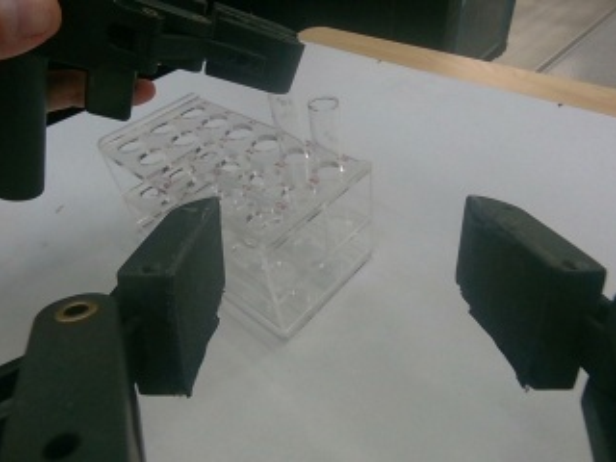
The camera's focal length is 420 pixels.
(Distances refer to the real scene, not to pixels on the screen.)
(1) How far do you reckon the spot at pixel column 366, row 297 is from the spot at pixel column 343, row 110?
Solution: It comes to 22.5 cm.
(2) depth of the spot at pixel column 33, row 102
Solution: Approximately 17.9 cm.
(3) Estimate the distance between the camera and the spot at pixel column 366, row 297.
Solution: The camera is 24.6 cm from the spot at pixel column 366, row 297.
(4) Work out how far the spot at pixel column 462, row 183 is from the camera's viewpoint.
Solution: About 31.2 cm.
